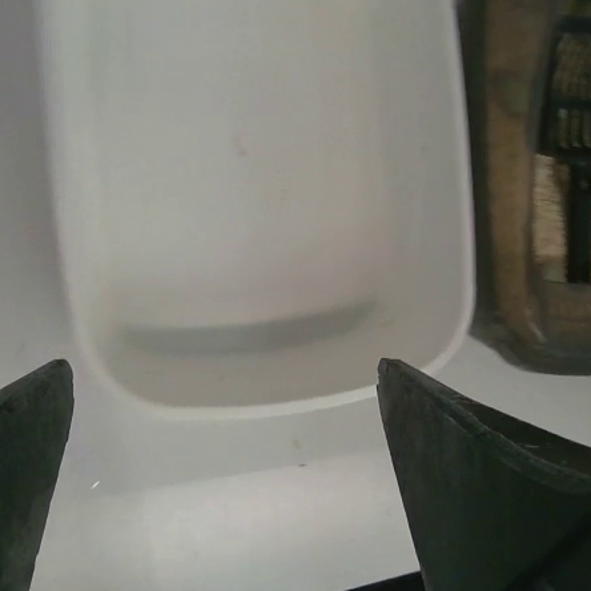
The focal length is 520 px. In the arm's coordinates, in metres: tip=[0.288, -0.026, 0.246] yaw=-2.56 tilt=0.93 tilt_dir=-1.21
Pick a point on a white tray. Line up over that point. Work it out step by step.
White tray: at (258, 143)
Where the gripper would land: (138, 341)
Offset right in the image ≈ 0.093 m
Offset up in the image ≈ 0.152 m
Image right, in the arm's axes = (cos(yaw), sin(yaw)) = (cos(-2.56), sin(-2.56)) = (-0.836, -0.549)
Image up, in the arm's axes = (-sin(yaw), cos(yaw)) = (0.549, -0.836)
Move = offset right · image right + offset up · image up = 0.093 · (-0.836, -0.549) + 0.152 · (0.549, -0.836) = (0.006, -0.178) m
Target = tip + move = (0.288, -0.026) + (0.006, -0.178) = (0.294, -0.204) m
Distance to move = √(0.006² + (-0.178)²) = 0.178 m
Lined up before moving (within 0.02 m)? 0.178 ≥ 0.02, so no
